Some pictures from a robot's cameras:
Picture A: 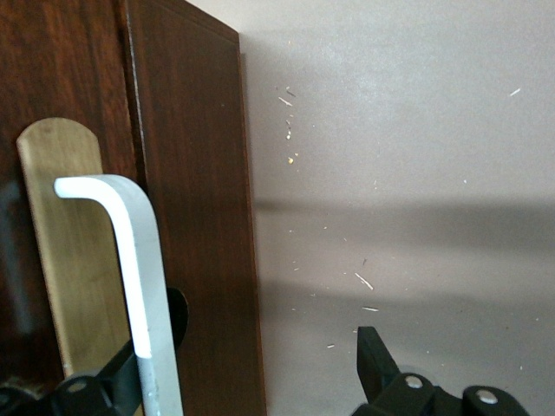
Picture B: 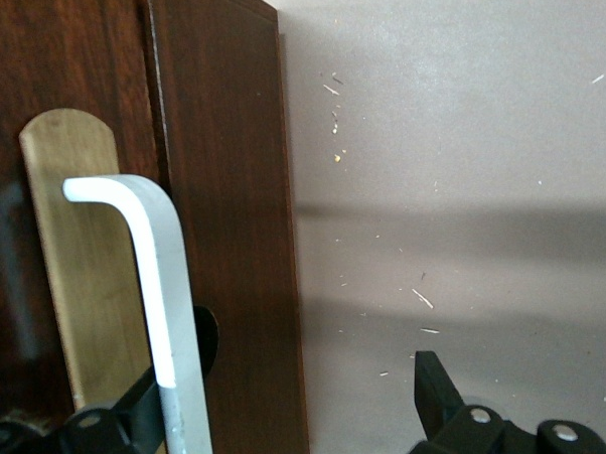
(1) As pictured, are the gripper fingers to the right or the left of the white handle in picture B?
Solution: right
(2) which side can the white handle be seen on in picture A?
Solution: left
